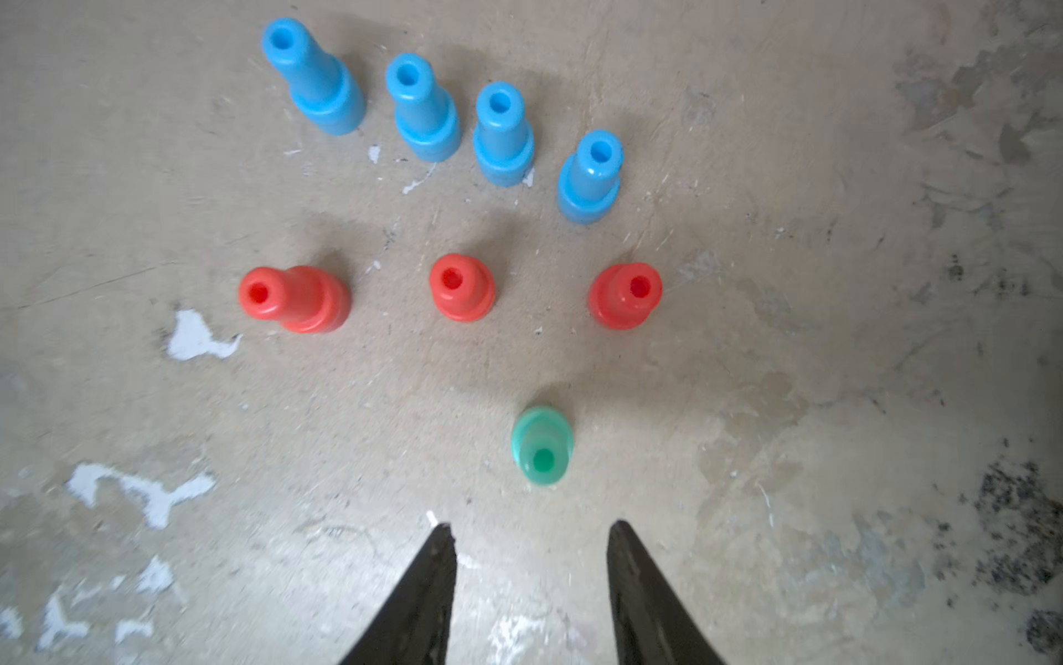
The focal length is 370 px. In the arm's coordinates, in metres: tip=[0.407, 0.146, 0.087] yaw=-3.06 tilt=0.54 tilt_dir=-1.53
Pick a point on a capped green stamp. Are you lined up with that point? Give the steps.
Capped green stamp: pixel (541, 446)
Where the gripper would land: (526, 466)
Offset right in the image ≈ 0.004 m
Offset up in the image ≈ 0.016 m
Image right, in the arm's axes = (cos(yaw), sin(yaw)) = (cos(-3.06), sin(-3.06)) = (-0.997, -0.082)
Image up, in the arm's axes = (-sin(yaw), cos(yaw)) = (0.082, -0.997)
Move = offset right × image right + offset up × image up = 0.004 × (-0.997, -0.082) + 0.016 × (0.082, -0.997) = (-0.003, -0.016) m
Target = tip + move = (0.407, 0.146) + (-0.003, -0.016) = (0.404, 0.130) m
Distance to move = √((-0.003)² + (-0.016)²) = 0.016 m
Lined up (within 0.02 m)? 0.016 < 0.02, so yes
